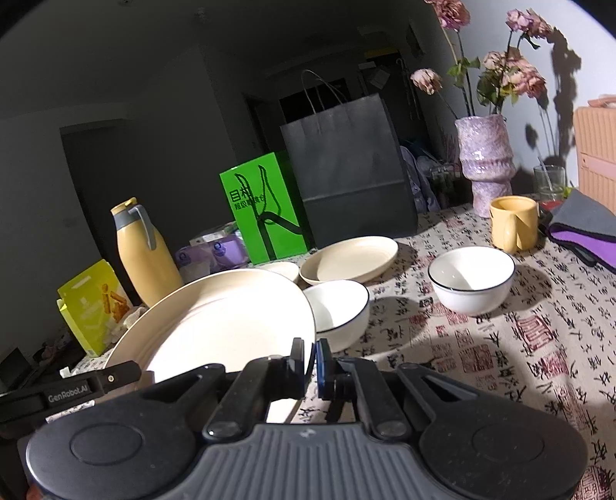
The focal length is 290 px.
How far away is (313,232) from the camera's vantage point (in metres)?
0.73

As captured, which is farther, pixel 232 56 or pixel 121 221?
pixel 232 56

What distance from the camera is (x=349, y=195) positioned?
646mm

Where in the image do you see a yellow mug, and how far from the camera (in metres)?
(514,223), 0.371 metres

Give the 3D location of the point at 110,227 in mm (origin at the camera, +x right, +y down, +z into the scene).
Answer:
(-2464, -632, 2915)

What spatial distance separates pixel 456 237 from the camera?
0.54m

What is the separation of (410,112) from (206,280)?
325.7cm

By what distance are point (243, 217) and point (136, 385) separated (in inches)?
24.61

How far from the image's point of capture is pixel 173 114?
8.605 ft

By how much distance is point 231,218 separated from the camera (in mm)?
3097

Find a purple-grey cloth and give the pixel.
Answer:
[581,227]

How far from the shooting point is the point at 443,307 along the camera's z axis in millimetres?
365

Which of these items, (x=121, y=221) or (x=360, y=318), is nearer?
(x=360, y=318)

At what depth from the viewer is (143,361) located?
208 millimetres

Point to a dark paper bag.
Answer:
[347, 169]

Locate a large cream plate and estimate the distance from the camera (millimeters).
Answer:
(227,323), 215 millimeters

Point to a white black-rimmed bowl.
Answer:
[339,312]

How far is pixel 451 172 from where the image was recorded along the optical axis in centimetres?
183.9

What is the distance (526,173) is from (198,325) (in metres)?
1.27

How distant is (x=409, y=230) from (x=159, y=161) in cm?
328.5

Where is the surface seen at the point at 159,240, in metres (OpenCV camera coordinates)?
(-0.415, -0.105, 0.721)

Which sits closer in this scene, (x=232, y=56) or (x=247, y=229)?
(x=247, y=229)
